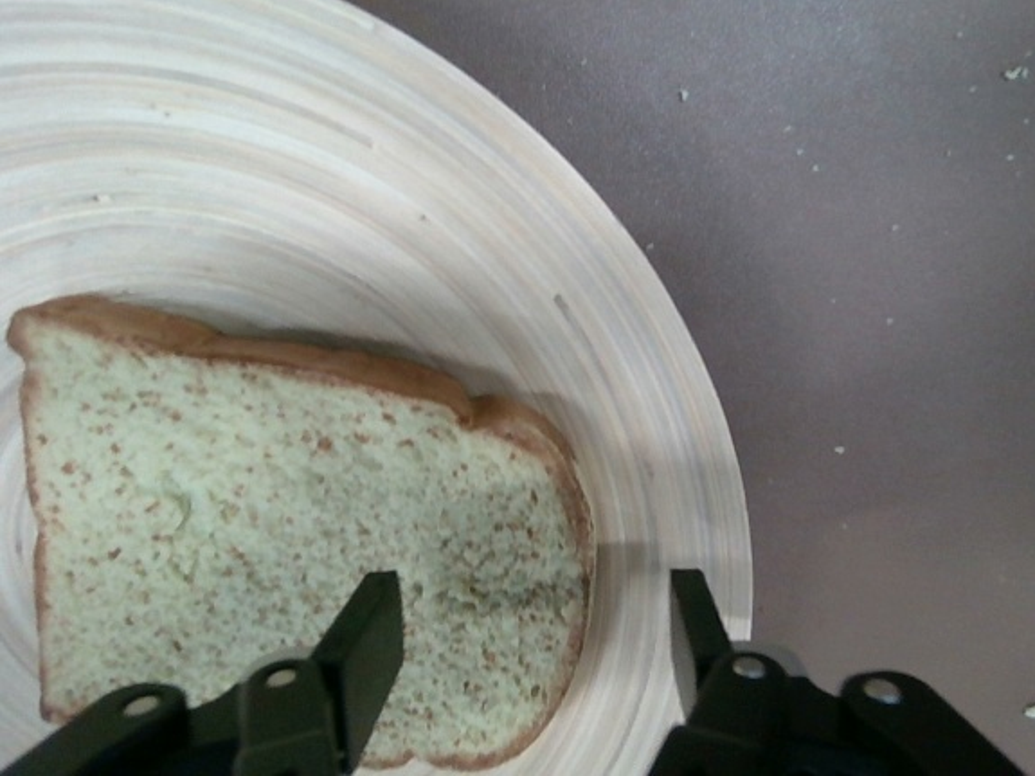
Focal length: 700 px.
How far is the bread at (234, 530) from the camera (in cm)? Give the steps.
Actual size ≈ 13.6 cm
Edge pixels: (33, 501), (589, 583)
Size in the image = sqrt((589 - 33)^2 + (583 - 501)^2) = 562 px
Depth = focal length * actual size / size in the image = 700 * 13.6 / 562 = 16.9 cm
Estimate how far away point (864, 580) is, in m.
0.207
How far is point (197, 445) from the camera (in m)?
0.163
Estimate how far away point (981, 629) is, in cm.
21.1
